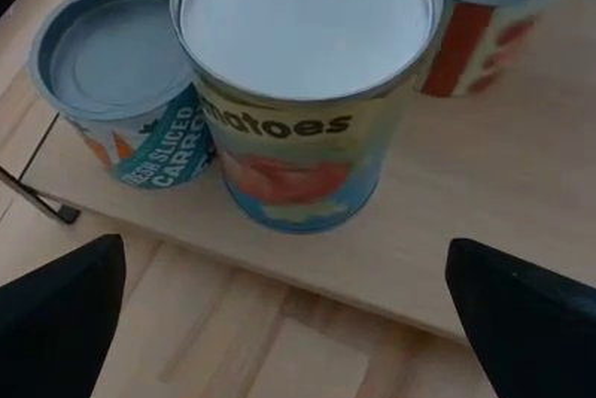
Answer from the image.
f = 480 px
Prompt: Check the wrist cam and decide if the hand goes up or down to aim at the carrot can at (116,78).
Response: up

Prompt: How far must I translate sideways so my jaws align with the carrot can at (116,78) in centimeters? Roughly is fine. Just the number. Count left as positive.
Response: 6

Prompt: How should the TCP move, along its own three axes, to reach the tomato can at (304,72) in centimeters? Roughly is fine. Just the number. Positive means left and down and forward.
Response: 0, -4, 2

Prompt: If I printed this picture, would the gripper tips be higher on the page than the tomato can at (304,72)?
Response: no

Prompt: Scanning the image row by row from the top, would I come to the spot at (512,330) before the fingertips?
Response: no

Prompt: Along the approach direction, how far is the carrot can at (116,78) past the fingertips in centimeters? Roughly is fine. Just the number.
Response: 8

